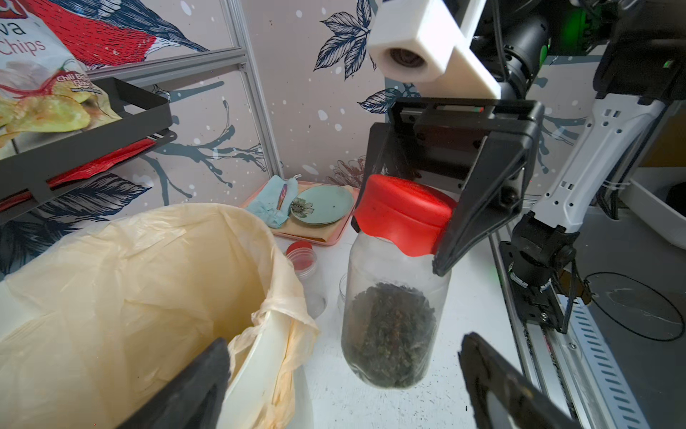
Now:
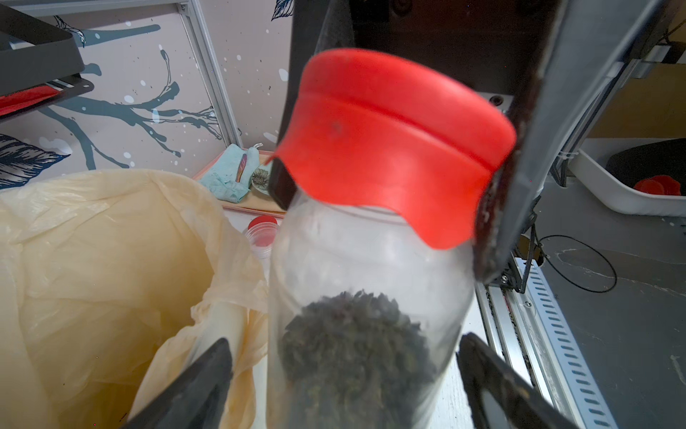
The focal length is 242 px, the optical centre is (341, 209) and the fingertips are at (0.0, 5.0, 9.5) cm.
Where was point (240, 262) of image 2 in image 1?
[287, 281]
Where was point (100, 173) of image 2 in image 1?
[183, 206]
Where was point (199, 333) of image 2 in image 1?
[259, 332]
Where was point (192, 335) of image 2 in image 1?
[254, 334]
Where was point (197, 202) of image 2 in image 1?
[253, 231]
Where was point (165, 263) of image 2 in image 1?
[222, 279]
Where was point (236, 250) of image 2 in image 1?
[284, 271]
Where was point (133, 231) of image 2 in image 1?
[201, 251]
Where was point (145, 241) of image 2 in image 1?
[208, 260]
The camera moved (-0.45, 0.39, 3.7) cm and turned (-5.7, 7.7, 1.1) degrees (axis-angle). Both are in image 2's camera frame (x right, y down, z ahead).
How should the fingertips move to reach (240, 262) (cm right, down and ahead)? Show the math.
Match in image 1: (287, 281)
Lens distortion: small, but non-square pixels can throw off triangulation
Depth by eye ≈ 15.3 cm
Right of the camera ≈ -6.4 cm
Down from the camera ≈ 3.1 cm
Offset = (right, down, depth) − fingertips = (-6.4, 3.1, 15.3) − (0.0, 5.0, 9.5) = (-6.4, -1.9, 5.8) cm
Between the fingers? no
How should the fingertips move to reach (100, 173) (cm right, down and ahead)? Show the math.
Match in image 1: (183, 206)
Lens distortion: small
Without the rotation = (183, 206) rotated by (5.7, -7.7, -1.1) degrees = (130, 184)
Parallax in x = 130 − 100 = 30 px
Pixels from centre = 130 − 341 = -211 px
Depth = (focal length × move right − pixels from centre × move ahead) ÷ parallax = (242 × (-0.45) − (-211) × 3.7) ÷ 30 = (-108.9 − (-780.7)) ÷ 30 = 671.8 ÷ 30 = 22.4 cm
Right of the camera ≈ -22.5 cm
Down from the camera ≈ -3.1 cm
Offset = (right, down, depth) − fingertips = (-22.5, -3.1, 22.4) − (0.0, 5.0, 9.5) = (-22.5, -8.1, 12.9) cm
Between the fingers? no
